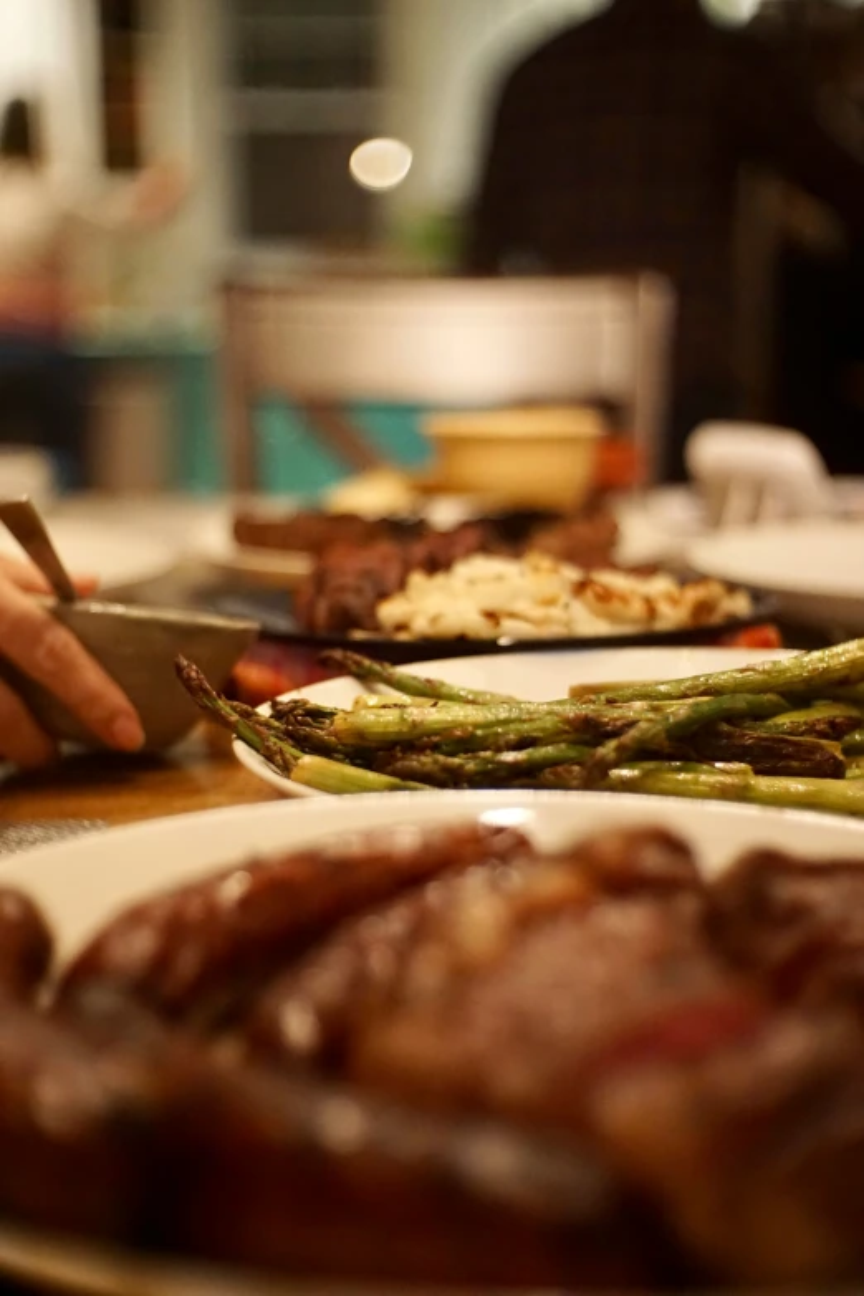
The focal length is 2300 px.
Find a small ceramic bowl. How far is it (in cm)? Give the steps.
Pixel: (517, 456)
Edges: (436, 452), (596, 459)
Size in the image = √((596 - 436)² + (459 - 452)²) = 160 px
Physical size ≈ 11.1 cm
Depth = focal length × physical size / size in the image = 2300 × 11.1 / 160 = 159.6 cm
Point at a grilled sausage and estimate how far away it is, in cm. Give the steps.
Pixel: (262, 917)
Edges: (60, 993), (520, 835)
Size in the image = √((520 - 60)² + (993 - 835)²) = 486 px
Physical size ≈ 14.2 cm
Depth = focal length × physical size / size in the image = 2300 × 14.2 / 486 = 67.2 cm
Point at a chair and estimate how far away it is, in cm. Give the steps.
Pixel: (442, 353)
Edges: (224, 363), (667, 343)
Size in the image = √((667 - 224)² + (363 - 343)²) = 443 px
Physical size ≈ 43.5 cm
Depth = focal length × physical size / size in the image = 2300 × 43.5 / 443 = 225.8 cm
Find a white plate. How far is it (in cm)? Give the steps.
Pixel: (527, 682)
Edges: (234, 742), (790, 652)
Size in the image = √((790 - 234)² + (742 - 652)²) = 563 px
Physical size ≈ 24.8 cm
Depth = focal length × physical size / size in the image = 2300 × 24.8 / 563 = 101.3 cm
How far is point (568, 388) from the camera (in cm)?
230.1
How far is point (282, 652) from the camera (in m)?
1.09
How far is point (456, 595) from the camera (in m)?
1.10
